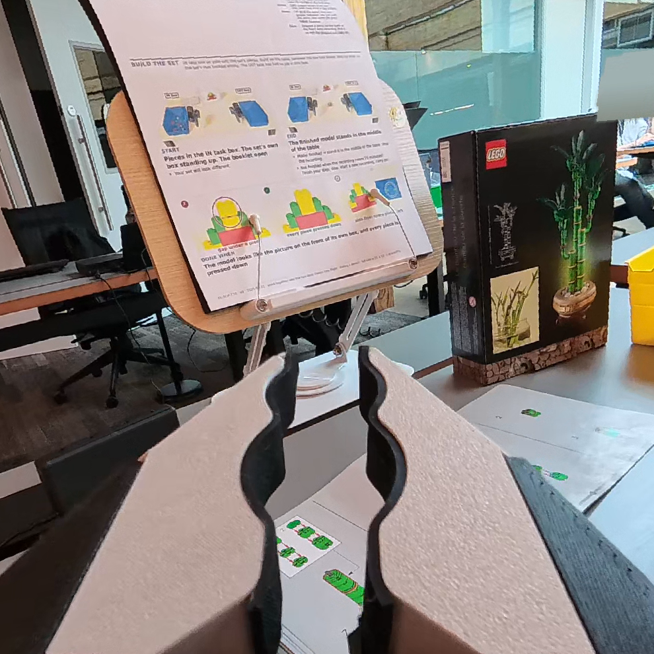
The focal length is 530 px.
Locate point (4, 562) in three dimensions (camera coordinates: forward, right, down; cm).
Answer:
(39.8, -25.5, 18.9)

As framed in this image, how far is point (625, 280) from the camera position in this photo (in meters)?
0.956

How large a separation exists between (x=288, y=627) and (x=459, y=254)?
1.396 ft

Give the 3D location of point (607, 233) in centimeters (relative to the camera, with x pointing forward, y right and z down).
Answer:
(63.0, 32.1, -9.9)

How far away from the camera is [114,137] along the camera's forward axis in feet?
1.644

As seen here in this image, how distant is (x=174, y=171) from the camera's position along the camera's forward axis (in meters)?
0.515

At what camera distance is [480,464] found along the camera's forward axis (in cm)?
9.1

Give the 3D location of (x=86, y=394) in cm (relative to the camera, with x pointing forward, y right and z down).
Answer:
(290.4, -132.0, 40.3)

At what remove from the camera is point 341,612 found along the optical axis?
0.302 meters

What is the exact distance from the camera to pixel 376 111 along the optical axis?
0.640 meters

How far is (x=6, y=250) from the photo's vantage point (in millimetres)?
3841

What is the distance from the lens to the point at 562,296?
2.027ft

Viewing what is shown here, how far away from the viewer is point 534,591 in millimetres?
67

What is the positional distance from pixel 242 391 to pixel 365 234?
0.503 meters
